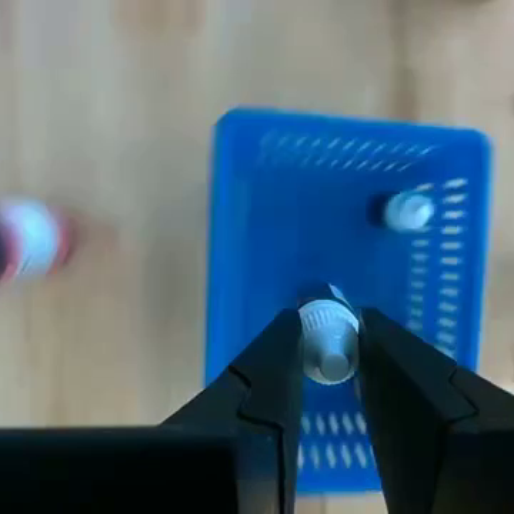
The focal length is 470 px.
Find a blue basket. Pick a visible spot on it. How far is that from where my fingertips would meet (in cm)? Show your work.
Where the fingertips would meet: pixel (339, 336), depth ≈ 10.9 cm
Blue basket: pixel (304, 164), depth ≈ 22.5 cm
Ahead = object depth − fingertip depth = 22.5 − 10.9 = 11.6 cm
Right of the fingertips ≈ -0.6 cm
Down from the fingertips ≈ -6.2 cm
Distance = √(ahead² + right² + down²) = √(11.6² + (-0.6)² + (-6.2)²) = 13.2 cm
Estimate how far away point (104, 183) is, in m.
0.23
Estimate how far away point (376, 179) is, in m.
0.24
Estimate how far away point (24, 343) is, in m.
0.23
